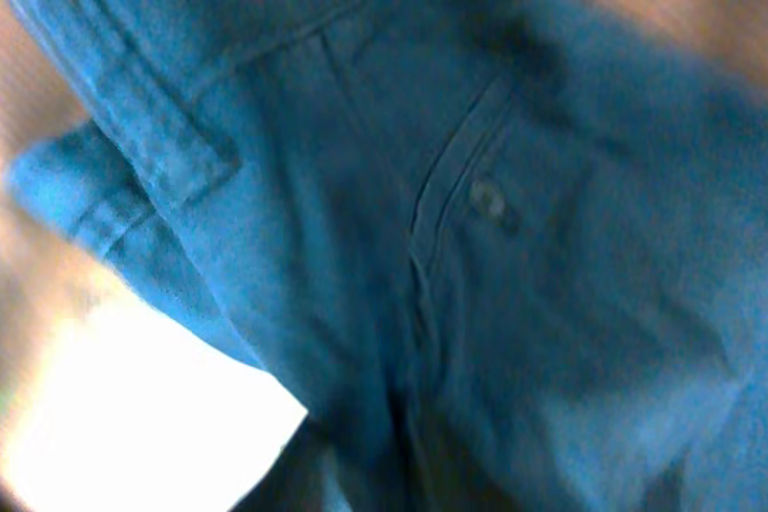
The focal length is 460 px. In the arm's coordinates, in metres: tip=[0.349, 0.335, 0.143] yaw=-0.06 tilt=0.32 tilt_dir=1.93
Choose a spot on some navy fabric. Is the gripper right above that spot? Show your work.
Navy fabric: pixel (451, 199)
Going straight down, the gripper lands at: (408, 284)
Error right in the picture ≈ 0.020 m
Error up in the picture ≈ 0.043 m
Picture right, in the arm's axes = (cos(yaw), sin(yaw)) = (cos(-0.06), sin(-0.06)) = (0.998, -0.060)
Picture up, in the arm's axes = (-sin(yaw), cos(yaw)) = (0.060, 0.998)
Move = error right × picture right + error up × picture up = 0.020 × (0.998, -0.060) + 0.043 × (0.060, 0.998) = (0.023, 0.042) m
Goal = tip + move = (0.349, 0.335) + (0.023, 0.042) = (0.372, 0.377) m
Distance to move = √(0.023² + 0.042²) = 0.048 m
Lined up (within 0.02 m)? 0.048 ≥ 0.02, so no
